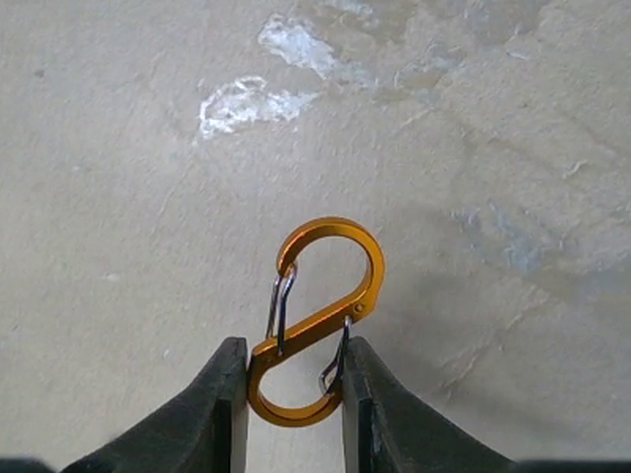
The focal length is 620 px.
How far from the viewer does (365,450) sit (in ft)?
0.301

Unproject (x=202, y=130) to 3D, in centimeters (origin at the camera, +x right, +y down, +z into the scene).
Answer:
(-3.1, -2.9, 17.4)

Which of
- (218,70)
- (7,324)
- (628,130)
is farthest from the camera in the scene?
(7,324)

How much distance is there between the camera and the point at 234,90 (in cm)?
17.0

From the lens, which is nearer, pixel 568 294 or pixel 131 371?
pixel 568 294

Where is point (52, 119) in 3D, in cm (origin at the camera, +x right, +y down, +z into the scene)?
(-7.8, -3.5, 18.4)

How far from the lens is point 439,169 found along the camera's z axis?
161 millimetres

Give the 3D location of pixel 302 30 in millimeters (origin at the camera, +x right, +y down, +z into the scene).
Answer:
(-4, -53, 164)

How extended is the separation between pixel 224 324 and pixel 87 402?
0.057 m

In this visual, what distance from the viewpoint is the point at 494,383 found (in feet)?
0.540

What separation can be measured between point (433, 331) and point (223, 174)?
0.072m

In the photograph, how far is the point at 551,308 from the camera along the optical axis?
15.9 cm

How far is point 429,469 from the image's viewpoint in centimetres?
7.1

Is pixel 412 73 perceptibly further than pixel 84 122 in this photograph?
No

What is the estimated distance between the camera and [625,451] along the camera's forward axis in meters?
0.159

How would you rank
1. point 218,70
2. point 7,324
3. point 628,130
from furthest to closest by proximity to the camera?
point 7,324 > point 218,70 > point 628,130

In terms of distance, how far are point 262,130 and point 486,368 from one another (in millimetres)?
88

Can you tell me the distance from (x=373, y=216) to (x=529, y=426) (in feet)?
0.230

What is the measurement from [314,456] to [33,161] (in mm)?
123

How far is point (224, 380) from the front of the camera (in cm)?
11.0

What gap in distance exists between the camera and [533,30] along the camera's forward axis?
151 mm

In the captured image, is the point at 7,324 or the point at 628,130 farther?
the point at 7,324
